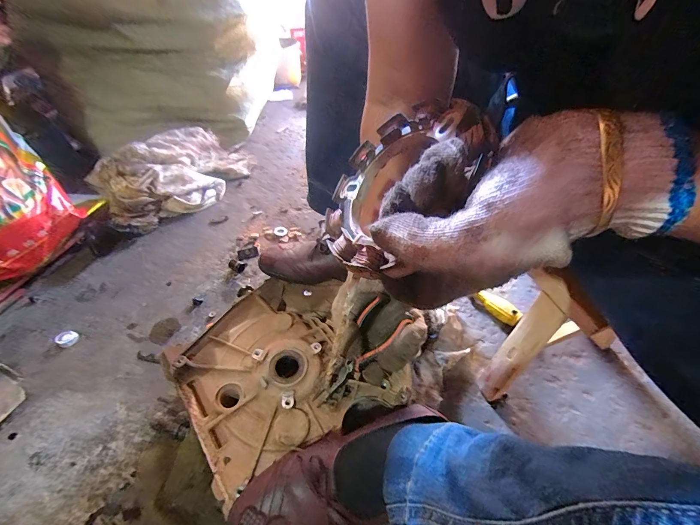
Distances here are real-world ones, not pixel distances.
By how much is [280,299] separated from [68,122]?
832 mm

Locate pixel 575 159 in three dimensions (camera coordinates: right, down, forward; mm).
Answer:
(88, -40, 125)

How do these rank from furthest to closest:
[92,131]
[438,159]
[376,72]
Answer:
1. [92,131]
2. [376,72]
3. [438,159]

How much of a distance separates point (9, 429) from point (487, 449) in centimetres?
69.1

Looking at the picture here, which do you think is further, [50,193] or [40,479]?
[50,193]

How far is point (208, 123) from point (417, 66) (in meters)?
0.824

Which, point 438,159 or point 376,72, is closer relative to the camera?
point 438,159

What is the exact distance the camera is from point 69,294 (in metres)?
0.662

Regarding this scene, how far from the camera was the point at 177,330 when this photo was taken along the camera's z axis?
0.610 metres

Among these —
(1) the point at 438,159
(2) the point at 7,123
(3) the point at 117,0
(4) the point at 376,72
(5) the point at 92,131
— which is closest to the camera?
(1) the point at 438,159

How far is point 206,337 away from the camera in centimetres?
45.6

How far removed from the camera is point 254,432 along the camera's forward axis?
0.375 meters

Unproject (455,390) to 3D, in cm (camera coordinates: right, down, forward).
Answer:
(17.2, 20.8, 52.7)

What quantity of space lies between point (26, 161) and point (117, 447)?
607 millimetres

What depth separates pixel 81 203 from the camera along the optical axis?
722 mm

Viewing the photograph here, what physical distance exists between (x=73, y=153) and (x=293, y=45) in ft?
2.722

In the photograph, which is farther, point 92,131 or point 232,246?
point 92,131

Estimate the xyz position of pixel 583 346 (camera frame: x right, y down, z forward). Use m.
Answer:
(0.416, 0.149, 0.576)

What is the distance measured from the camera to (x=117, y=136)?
0.879 m

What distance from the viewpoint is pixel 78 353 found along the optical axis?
1.920 feet

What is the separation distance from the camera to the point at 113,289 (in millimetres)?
677

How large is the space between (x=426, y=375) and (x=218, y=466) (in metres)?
0.310

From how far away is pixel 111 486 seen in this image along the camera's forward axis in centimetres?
45.4
